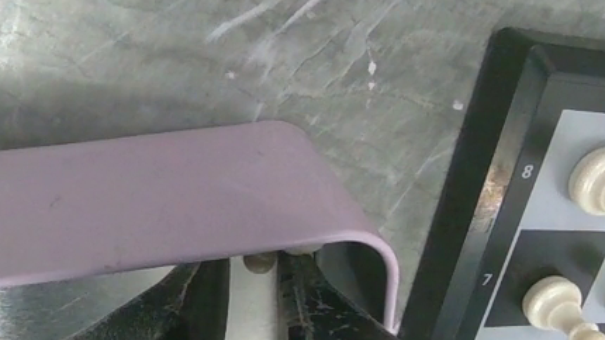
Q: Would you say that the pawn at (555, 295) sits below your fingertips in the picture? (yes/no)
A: yes
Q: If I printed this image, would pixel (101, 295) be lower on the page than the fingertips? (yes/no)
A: yes
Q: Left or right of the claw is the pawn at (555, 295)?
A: right
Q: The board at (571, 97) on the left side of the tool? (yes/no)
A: no
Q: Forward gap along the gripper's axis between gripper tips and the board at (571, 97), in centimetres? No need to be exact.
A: 2
